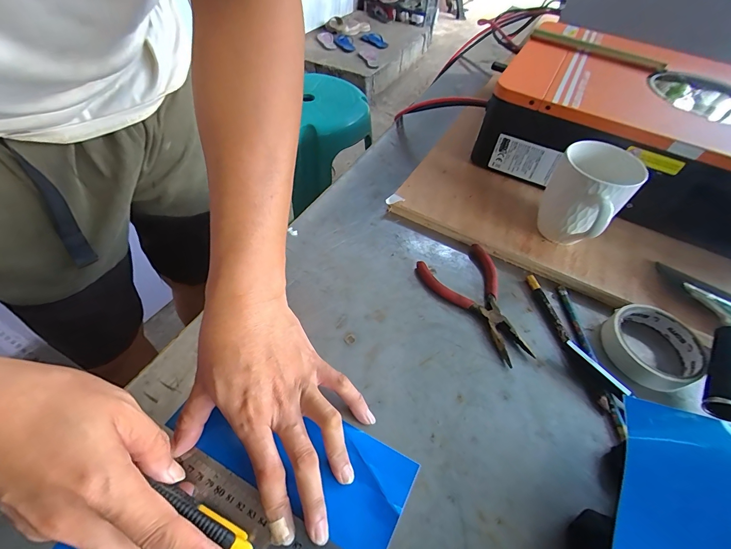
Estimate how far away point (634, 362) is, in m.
0.340
